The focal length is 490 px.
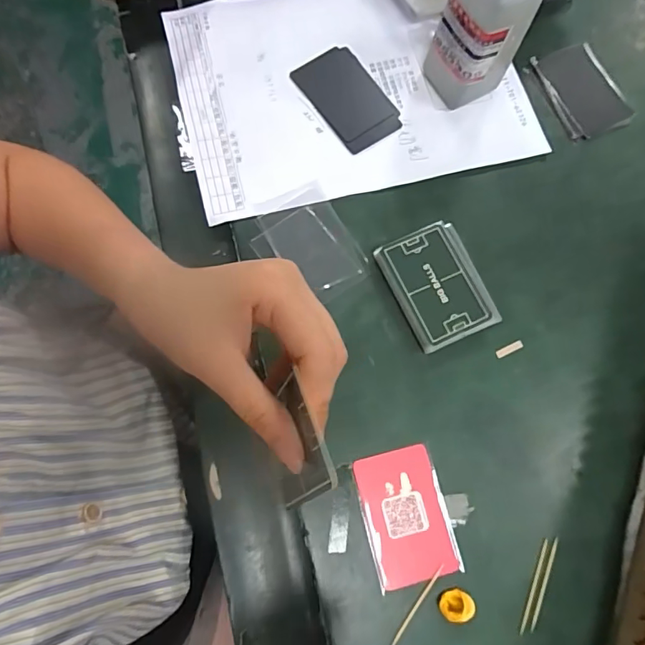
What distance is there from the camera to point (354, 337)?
367 mm

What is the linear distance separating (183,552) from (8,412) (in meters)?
0.166

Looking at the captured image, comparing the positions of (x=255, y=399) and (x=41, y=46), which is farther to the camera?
(x=41, y=46)

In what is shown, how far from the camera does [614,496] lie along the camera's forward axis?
0.343 meters

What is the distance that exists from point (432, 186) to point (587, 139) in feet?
0.492

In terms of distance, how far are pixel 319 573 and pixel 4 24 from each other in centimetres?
169.0

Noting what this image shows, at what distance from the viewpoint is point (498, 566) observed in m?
0.332

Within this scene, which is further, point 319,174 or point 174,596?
point 319,174

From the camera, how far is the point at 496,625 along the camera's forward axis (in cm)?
32.1

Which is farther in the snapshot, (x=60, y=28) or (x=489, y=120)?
(x=60, y=28)

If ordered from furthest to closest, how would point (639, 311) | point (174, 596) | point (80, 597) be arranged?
point (639, 311) → point (174, 596) → point (80, 597)

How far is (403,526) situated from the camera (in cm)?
33.5

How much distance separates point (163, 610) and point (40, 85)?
155.0 cm

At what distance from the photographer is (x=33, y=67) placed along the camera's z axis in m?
1.376

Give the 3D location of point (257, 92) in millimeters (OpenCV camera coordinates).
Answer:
(-56, -199, 419)

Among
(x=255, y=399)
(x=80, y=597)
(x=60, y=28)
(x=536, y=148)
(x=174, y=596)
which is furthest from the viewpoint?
(x=60, y=28)

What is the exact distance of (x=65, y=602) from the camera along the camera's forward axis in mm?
274

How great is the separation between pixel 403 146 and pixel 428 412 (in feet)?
0.731

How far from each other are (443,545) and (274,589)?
0.393 ft

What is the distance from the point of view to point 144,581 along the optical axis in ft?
1.081

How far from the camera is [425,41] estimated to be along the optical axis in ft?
1.443

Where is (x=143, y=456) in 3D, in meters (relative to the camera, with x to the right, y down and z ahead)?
(-0.139, 0.104, 0.378)

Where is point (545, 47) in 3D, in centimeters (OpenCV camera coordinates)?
(20.6, -25.4, 44.9)
